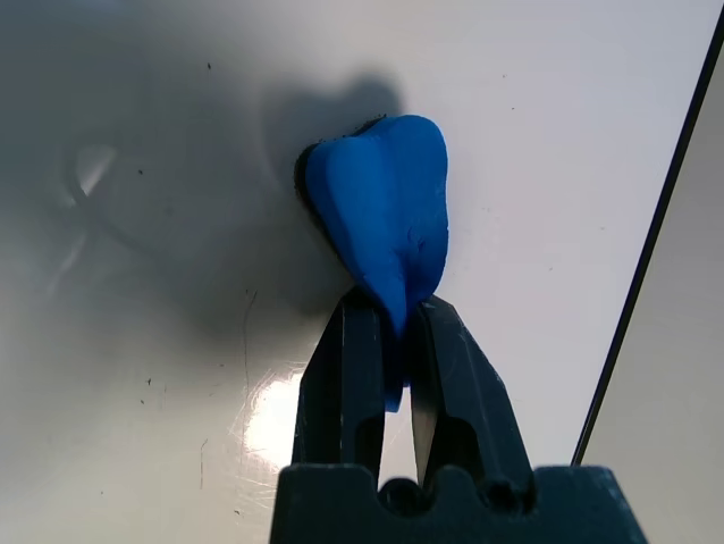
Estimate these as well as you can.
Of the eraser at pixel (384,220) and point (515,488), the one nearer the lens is point (515,488).
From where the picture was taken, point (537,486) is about 6.3 cm away.
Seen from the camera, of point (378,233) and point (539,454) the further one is point (539,454).
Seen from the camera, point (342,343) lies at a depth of 9.4 cm.
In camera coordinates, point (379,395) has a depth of 8.2 cm.
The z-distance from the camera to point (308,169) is 10.2 cm.
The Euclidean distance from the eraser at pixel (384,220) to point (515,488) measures 6.2 cm.
